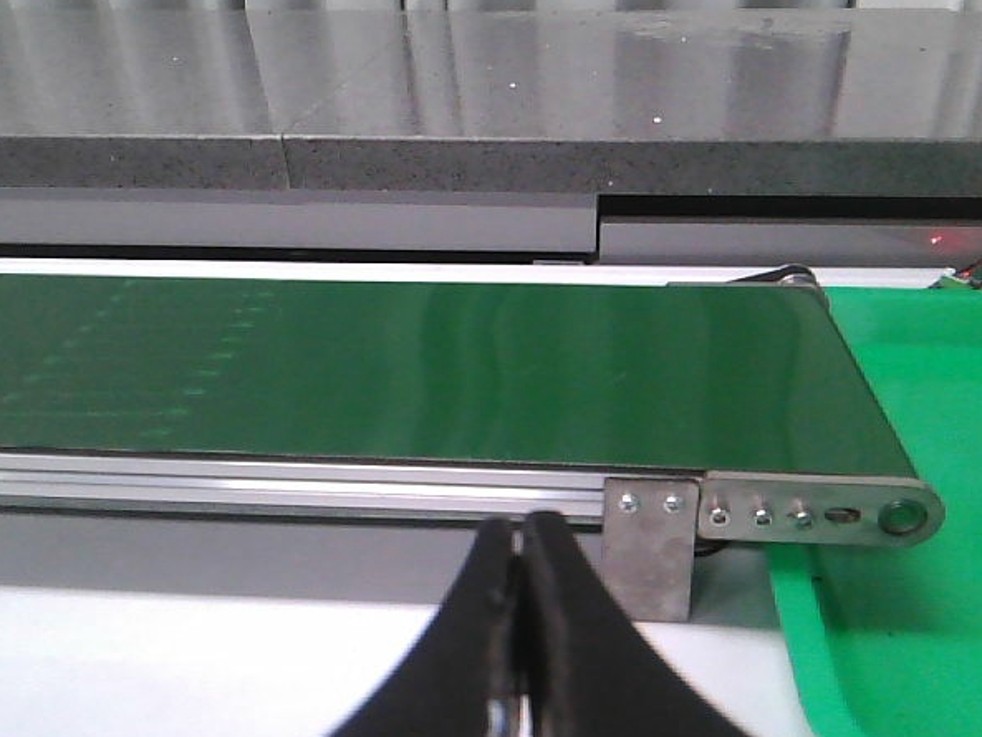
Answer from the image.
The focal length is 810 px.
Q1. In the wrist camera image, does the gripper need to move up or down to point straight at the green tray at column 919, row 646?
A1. down

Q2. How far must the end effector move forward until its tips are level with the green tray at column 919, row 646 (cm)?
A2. 14 centimetres

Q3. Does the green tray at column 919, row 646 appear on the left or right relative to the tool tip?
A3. right

